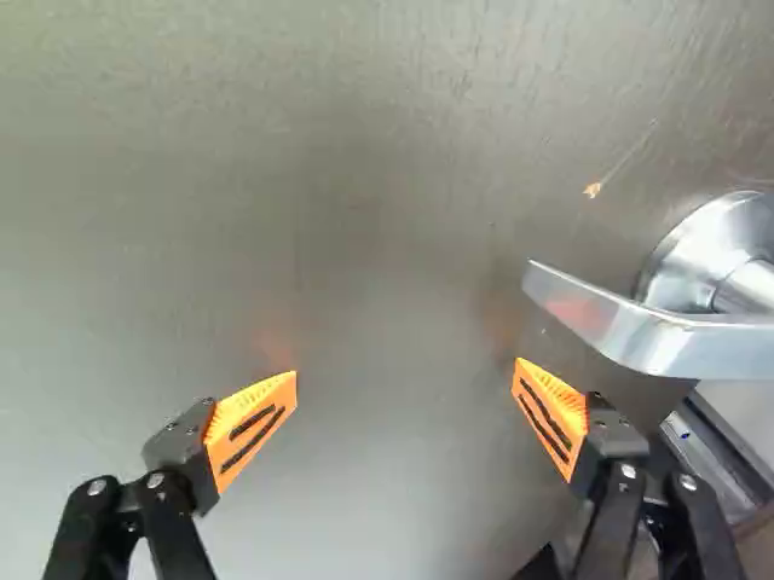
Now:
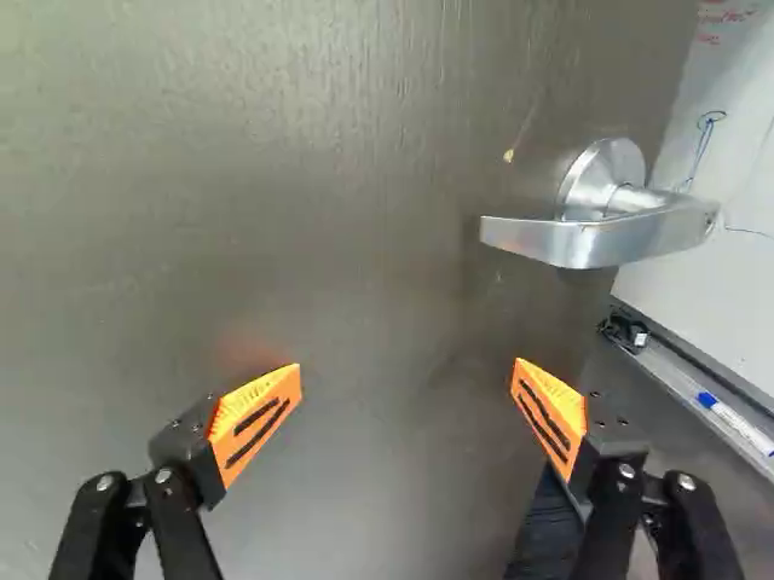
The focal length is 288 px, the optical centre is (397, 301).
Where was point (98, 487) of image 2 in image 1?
on the gripper
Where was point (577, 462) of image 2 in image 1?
on the gripper
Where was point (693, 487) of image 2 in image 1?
on the gripper
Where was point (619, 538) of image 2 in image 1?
on the gripper
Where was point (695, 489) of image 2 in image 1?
on the gripper
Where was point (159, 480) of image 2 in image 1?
on the gripper
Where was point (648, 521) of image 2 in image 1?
on the gripper
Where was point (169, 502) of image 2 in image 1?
on the gripper
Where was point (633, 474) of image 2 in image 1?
on the gripper
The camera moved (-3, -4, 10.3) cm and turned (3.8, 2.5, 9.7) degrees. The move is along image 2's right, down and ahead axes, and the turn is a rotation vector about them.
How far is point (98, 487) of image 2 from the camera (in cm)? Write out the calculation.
Match in image 1: it moves with the camera, so can't triangulate
Depth ≈ 9.8 cm
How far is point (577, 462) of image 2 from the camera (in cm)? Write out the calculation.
Match in image 1: it moves with the camera, so can't triangulate
Depth ≈ 11.5 cm
